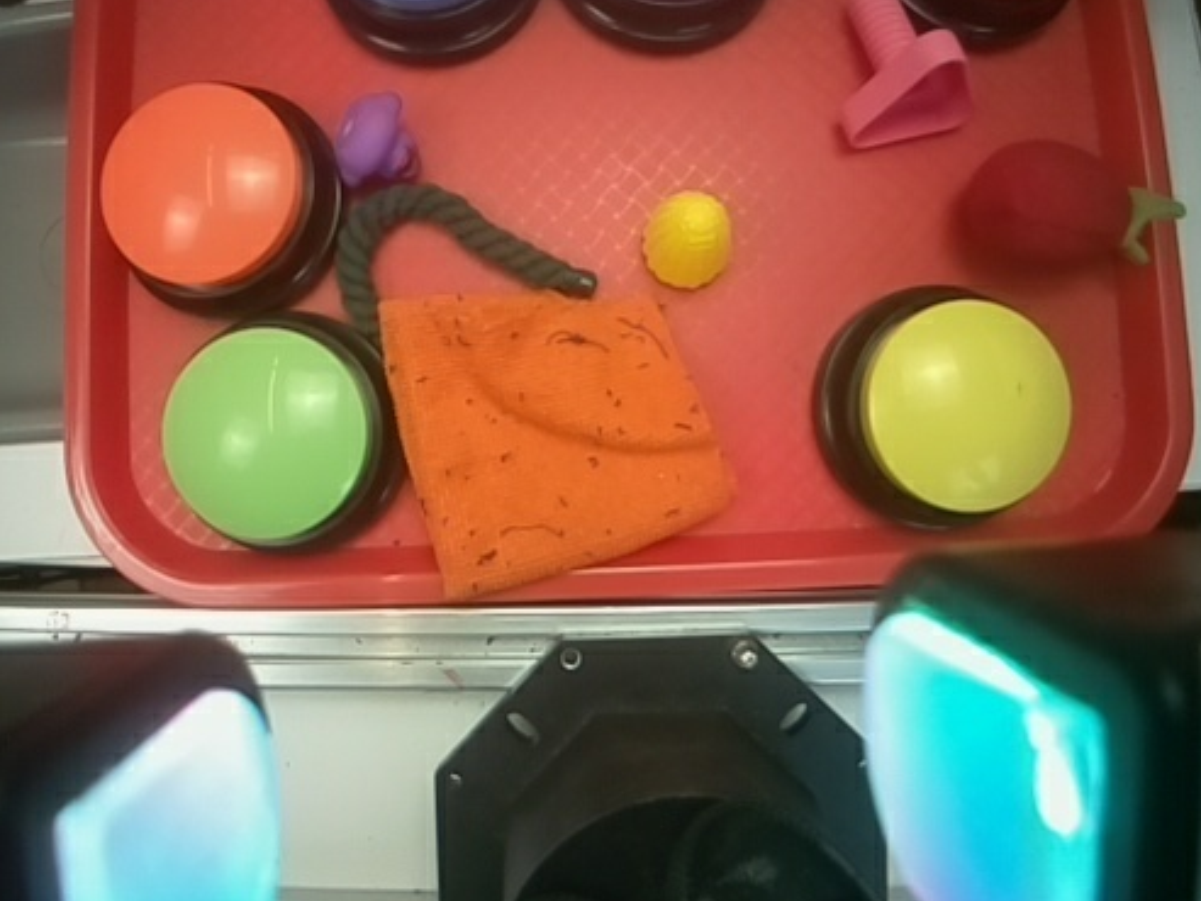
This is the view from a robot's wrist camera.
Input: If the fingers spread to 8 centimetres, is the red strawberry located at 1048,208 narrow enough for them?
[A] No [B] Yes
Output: B
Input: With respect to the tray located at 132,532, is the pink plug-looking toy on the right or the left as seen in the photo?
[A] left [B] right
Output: B
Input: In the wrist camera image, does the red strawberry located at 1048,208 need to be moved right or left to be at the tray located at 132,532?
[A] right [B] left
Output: B
